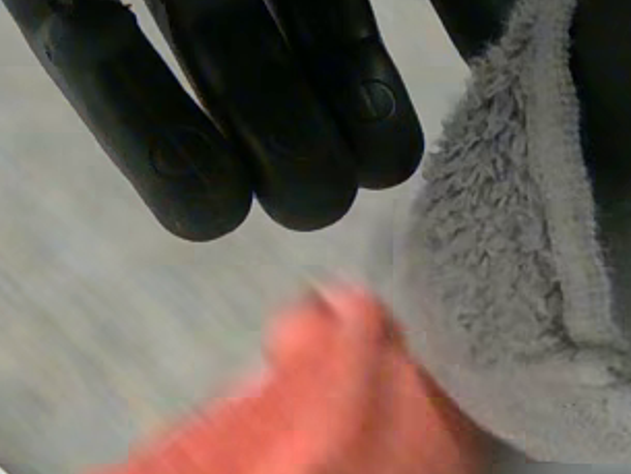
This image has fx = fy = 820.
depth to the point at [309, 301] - 0.30 meters
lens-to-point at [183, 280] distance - 0.55 meters
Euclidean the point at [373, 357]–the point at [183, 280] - 0.28 meters
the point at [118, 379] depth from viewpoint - 0.56 meters
